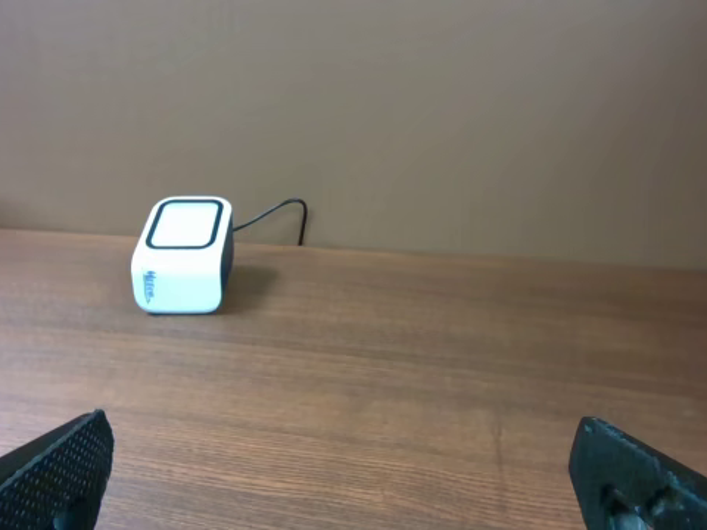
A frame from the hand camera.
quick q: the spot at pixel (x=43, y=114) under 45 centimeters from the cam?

no

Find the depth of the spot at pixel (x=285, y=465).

31.6 centimeters

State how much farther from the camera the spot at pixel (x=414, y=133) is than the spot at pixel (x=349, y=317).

8.1 centimeters

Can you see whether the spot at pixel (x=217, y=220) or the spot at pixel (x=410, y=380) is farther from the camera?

the spot at pixel (x=217, y=220)

